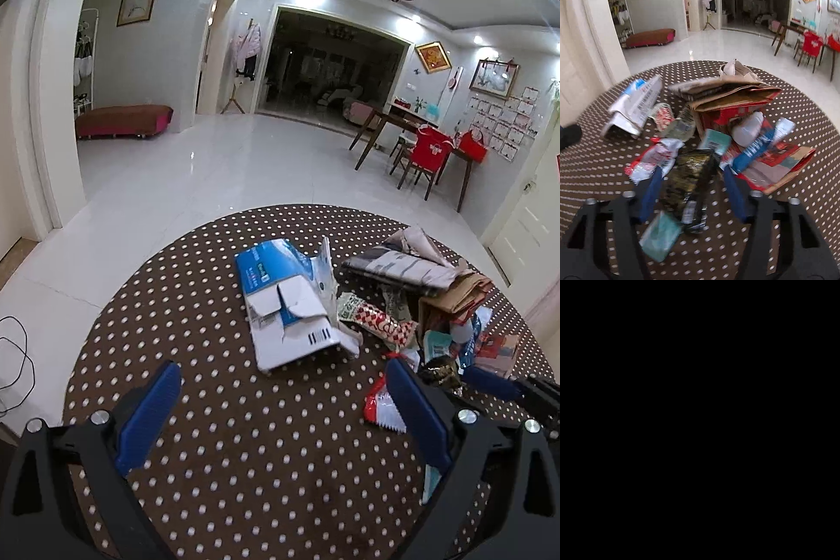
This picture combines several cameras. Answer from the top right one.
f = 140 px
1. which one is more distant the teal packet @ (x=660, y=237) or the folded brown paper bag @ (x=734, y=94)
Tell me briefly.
The folded brown paper bag, by depth.
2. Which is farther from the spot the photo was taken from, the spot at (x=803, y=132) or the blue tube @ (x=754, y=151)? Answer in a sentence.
The more distant is the spot at (x=803, y=132).
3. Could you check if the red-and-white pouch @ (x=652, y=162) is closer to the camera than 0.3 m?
yes
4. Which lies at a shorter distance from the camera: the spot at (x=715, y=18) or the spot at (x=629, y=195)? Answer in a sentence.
It looks like the spot at (x=629, y=195) is nearer.
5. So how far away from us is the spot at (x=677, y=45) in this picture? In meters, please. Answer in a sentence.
The depth is 2.351 m.
